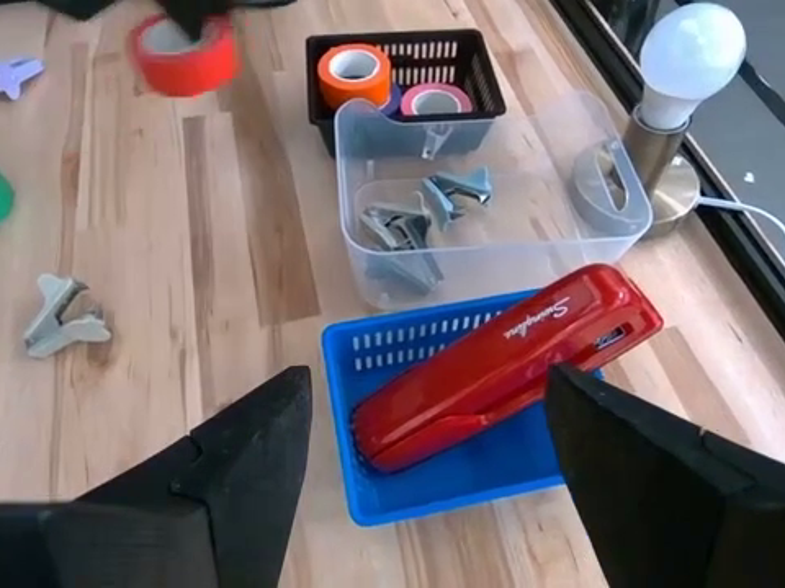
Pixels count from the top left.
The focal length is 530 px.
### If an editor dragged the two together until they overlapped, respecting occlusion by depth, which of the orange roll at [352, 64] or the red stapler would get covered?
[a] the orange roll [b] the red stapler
a

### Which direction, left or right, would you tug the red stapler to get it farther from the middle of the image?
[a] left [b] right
b

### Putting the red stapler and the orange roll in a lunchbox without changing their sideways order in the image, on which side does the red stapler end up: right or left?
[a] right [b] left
a

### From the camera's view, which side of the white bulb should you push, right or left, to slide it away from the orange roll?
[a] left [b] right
a

